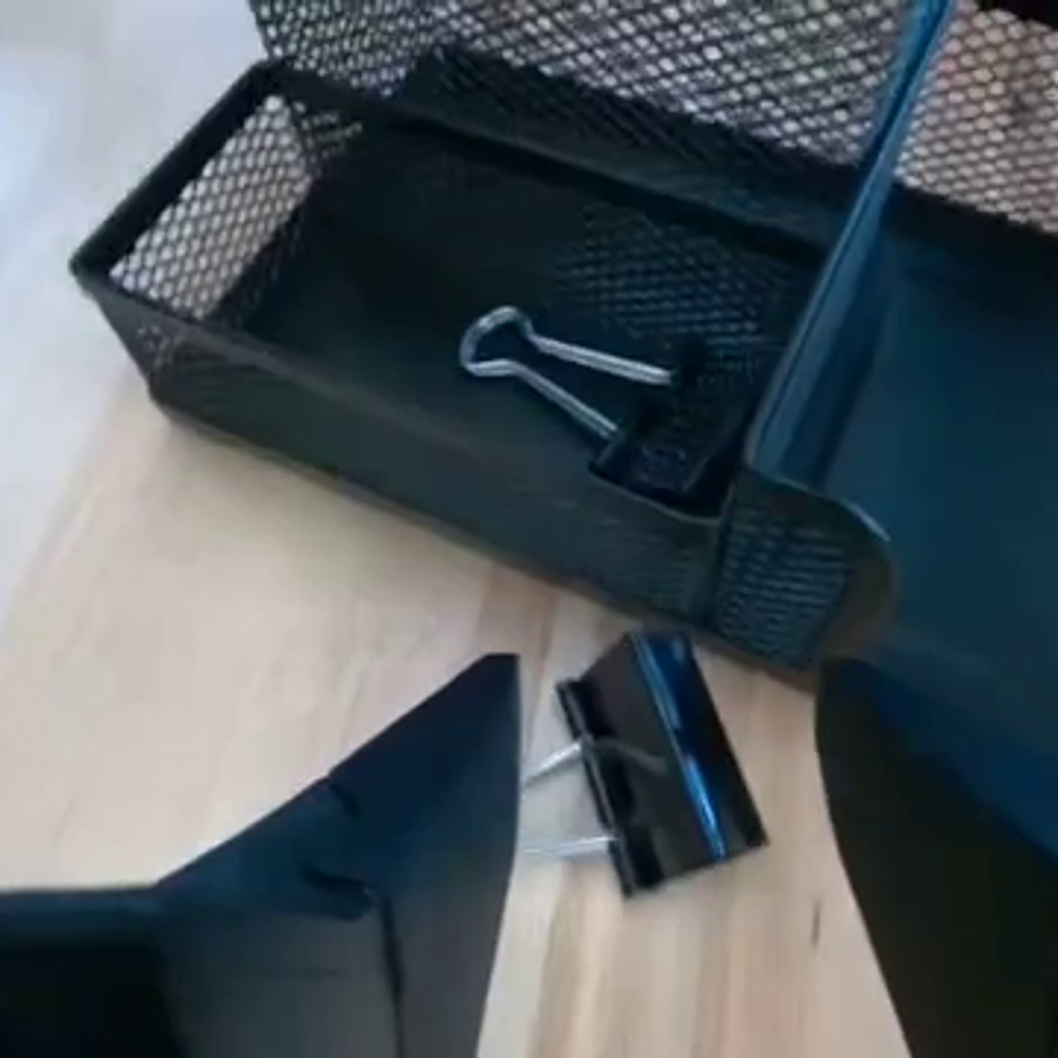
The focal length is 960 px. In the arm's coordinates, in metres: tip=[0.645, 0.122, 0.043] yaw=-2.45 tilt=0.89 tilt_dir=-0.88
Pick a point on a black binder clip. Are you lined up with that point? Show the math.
Black binder clip: at (648, 747)
Where the gripper would land if it went straight down: (666, 775)
Offset right in the image: about -0.003 m
Offset up in the image: about 0.004 m
Image right, in the arm's axes = (cos(yaw), sin(yaw)) = (cos(-2.45), sin(-2.45)) = (-0.770, -0.638)
Image up, in the arm's axes = (-sin(yaw), cos(yaw)) = (0.638, -0.770)
Move = offset right * image right + offset up * image up = -0.003 * (-0.770, -0.638) + 0.004 * (0.638, -0.770) = (0.005, -0.001) m
Target = tip + move = (0.645, 0.122) + (0.005, -0.001) = (0.650, 0.121) m
Distance to move = sqrt(0.005^2 + (-0.001)^2) = 0.005 m
Lined up (within 0.02 m)? 0.005 < 0.02, so yes
